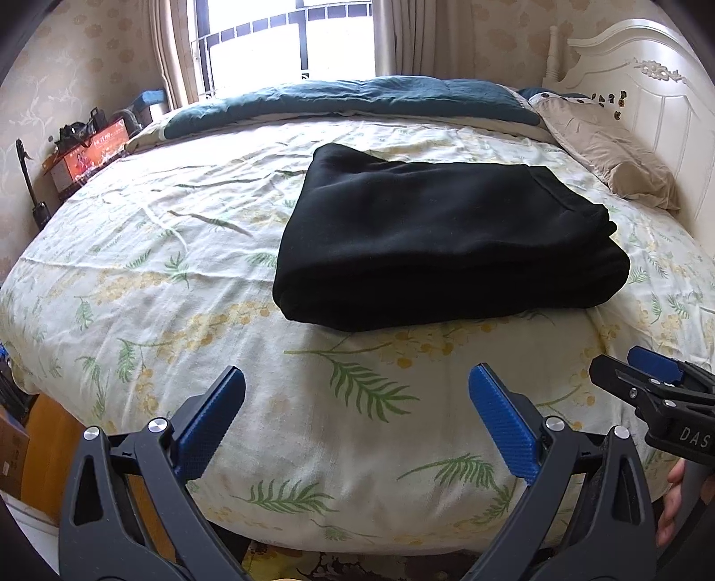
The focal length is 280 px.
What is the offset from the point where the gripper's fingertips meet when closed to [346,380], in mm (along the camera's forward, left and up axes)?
(31, 6, -21)

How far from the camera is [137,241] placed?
27.1 cm

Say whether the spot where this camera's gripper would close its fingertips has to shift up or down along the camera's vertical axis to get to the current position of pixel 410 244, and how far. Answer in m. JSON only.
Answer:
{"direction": "up", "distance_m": 0.061}

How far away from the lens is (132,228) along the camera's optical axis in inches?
11.60

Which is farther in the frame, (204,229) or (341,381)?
(204,229)

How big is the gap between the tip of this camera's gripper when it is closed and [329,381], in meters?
0.041

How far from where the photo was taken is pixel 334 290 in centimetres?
15.4

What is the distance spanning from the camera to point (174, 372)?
0.530 feet

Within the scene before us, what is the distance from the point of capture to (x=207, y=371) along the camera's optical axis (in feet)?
0.536

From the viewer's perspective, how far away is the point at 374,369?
166 mm

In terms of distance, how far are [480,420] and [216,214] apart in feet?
1.113

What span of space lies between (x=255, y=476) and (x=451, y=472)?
112 mm

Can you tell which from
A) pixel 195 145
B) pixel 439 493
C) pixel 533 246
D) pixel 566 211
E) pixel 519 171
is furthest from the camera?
pixel 195 145

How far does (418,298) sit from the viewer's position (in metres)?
0.162

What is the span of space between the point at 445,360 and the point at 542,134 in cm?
85.9

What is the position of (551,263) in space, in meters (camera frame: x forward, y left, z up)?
(0.160, -0.137, 0.018)

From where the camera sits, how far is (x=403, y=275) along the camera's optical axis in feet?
0.505

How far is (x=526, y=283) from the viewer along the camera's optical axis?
16.4cm

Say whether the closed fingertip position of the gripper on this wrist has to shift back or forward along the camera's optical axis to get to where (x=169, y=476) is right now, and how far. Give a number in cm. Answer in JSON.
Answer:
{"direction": "back", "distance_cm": 8.8}

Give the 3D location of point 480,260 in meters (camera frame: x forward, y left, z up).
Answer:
(0.152, -0.073, 0.017)

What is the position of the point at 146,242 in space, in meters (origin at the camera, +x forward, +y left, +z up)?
(0.268, 0.263, 0.059)

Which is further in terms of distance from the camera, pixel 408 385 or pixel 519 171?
pixel 519 171

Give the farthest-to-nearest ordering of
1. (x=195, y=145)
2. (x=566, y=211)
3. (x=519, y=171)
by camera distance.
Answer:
(x=195, y=145) → (x=519, y=171) → (x=566, y=211)

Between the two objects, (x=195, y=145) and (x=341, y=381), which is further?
(x=195, y=145)

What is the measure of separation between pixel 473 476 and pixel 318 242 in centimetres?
16.6

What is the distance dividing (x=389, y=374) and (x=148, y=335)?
0.195 metres

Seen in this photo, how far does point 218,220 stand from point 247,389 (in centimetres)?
21.4
